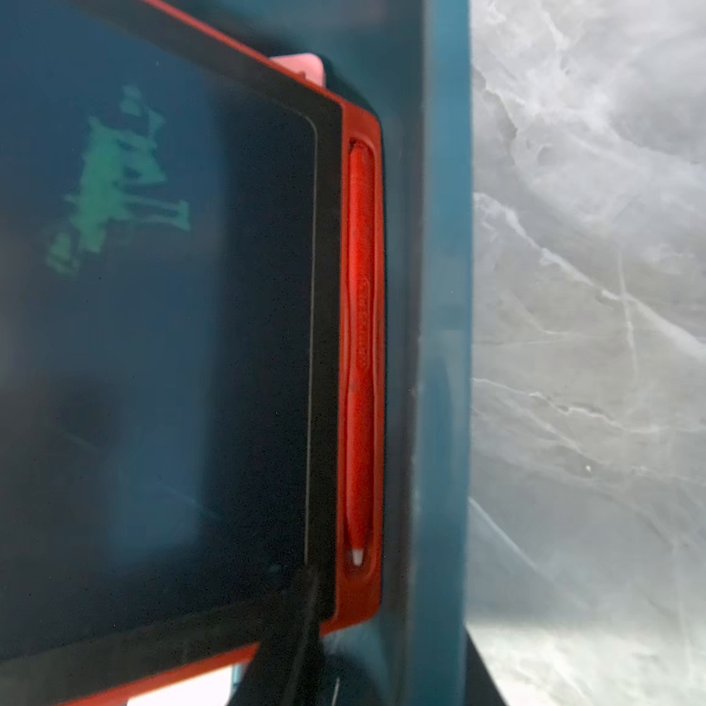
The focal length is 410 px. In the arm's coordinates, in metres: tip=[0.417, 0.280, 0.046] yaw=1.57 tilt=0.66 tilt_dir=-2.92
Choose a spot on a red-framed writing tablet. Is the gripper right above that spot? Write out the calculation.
Red-framed writing tablet: pixel (49, 314)
Where the gripper would land: (376, 572)
Error right in the picture ≈ -0.058 m
Error up in the picture ≈ 0.054 m
Picture right, in the arm's axes = (cos(yaw), sin(yaw)) = (cos(1.57), sin(1.57)) = (0.001, 1.000)
Picture up, in the arm's axes = (-sin(yaw), cos(yaw)) = (-1.000, 0.001)
Move = error right × picture right + error up × picture up = -0.058 × (0.001, 1.000) + 0.054 × (-1.000, 0.001) = (-0.054, -0.058) m
New position = tip + move = (0.417, 0.280) + (-0.054, -0.058) = (0.363, 0.222) m
Length of the move = √((-0.054)² + (-0.058)²) = 0.079 m
Lined up (within 0.02 m)? 0.079 ≥ 0.02, so no
